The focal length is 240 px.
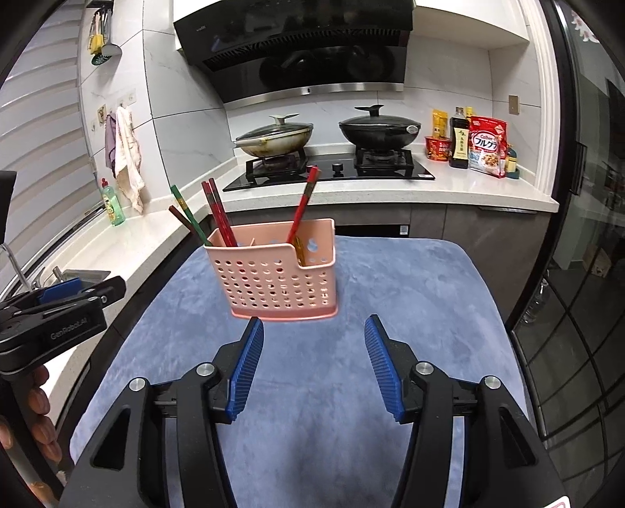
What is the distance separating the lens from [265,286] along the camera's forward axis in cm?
35.1

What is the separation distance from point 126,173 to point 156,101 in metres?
0.288

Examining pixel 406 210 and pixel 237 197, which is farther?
pixel 237 197

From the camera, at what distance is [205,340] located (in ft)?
1.197

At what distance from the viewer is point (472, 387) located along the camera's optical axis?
6.5cm

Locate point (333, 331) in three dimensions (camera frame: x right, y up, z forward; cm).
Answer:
(3.0, -10.6, 36.2)

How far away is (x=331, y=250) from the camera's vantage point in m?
0.364

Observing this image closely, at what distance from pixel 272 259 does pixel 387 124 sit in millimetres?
669

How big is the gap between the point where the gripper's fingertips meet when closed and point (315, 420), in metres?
0.197

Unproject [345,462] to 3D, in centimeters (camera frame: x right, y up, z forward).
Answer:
(3.5, -22.4, 20.2)

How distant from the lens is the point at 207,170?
97.8cm

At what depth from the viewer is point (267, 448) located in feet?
0.728

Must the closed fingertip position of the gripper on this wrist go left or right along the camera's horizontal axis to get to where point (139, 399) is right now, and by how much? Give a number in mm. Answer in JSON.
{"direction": "left", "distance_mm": 58}

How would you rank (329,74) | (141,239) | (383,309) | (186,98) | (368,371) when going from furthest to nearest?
(329,74)
(186,98)
(141,239)
(383,309)
(368,371)

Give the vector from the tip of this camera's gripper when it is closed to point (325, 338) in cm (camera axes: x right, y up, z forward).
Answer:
(1.6, -7.8, 22.5)

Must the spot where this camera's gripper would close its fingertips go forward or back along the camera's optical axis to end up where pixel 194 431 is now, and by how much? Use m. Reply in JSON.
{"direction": "back", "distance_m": 0.081}

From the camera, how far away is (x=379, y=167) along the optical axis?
0.833 meters

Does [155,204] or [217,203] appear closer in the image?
[217,203]

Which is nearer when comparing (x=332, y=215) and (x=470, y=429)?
(x=470, y=429)

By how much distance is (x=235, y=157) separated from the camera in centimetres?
121.3

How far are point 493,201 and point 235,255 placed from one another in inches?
30.34

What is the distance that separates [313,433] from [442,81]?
1.412m

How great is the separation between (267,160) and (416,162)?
62.3 cm

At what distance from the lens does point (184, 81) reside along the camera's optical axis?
687 mm

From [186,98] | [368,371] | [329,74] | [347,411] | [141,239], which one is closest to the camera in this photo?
[347,411]

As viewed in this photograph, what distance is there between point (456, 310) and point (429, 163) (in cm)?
78.4

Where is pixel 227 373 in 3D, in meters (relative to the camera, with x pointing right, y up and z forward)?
(-0.031, -0.039, 0.075)
